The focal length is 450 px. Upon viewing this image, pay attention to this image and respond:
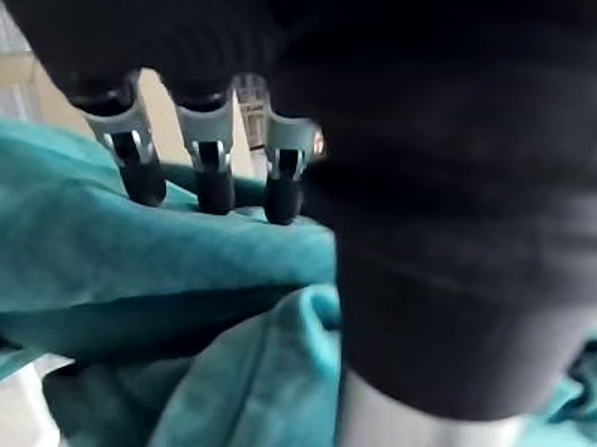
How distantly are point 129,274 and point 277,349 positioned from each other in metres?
0.05

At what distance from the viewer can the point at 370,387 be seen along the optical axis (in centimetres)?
9.0

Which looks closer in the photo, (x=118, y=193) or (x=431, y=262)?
(x=431, y=262)

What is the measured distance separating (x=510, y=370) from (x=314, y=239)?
0.247 ft

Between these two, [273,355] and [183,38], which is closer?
[183,38]

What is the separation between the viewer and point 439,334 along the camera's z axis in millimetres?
77

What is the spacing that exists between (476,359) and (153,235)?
0.09 meters

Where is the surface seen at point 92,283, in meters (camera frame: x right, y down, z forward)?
(-0.060, 0.017, 0.126)

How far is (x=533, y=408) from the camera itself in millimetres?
87

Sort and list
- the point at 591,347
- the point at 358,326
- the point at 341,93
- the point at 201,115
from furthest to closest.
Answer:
the point at 591,347 > the point at 201,115 > the point at 358,326 > the point at 341,93

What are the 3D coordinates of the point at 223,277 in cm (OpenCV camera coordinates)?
(-2.3, 1.7, 13.5)

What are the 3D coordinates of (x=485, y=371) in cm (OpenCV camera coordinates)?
(3.3, 2.6, 7.9)

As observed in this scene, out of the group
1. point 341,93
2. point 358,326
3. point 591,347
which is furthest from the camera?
point 591,347

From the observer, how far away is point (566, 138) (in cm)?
6.1

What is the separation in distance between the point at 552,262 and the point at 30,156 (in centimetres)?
13.4

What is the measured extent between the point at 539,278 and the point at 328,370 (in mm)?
77

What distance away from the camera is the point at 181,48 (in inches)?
3.05

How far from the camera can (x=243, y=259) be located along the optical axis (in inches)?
5.38

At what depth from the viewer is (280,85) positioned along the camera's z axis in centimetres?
7.5

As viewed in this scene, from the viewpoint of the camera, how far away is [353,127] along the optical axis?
0.06m

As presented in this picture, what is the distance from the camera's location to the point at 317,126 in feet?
0.23

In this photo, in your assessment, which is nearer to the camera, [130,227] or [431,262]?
[431,262]

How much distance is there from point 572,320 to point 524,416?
2.9 cm
